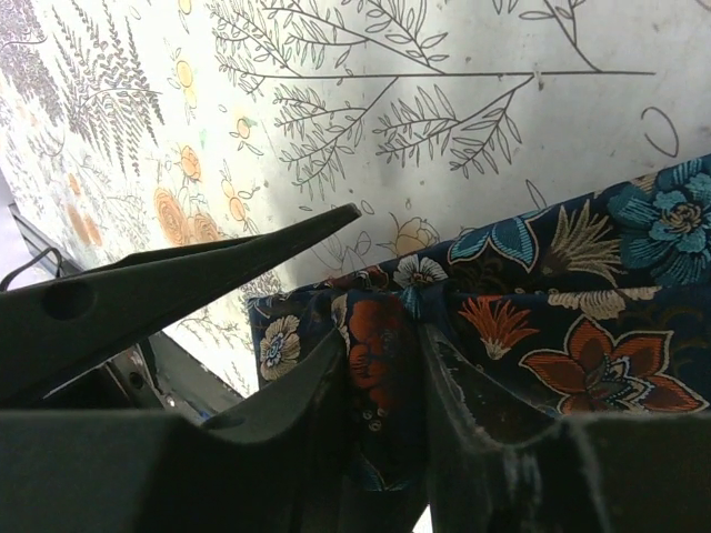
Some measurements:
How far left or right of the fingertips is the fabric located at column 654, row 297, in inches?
right 2.1
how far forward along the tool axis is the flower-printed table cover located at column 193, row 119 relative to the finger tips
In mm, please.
108
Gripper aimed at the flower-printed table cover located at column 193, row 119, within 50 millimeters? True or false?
False.
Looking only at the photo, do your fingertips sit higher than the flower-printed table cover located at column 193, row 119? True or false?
False.
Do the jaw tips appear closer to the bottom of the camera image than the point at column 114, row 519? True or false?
False.
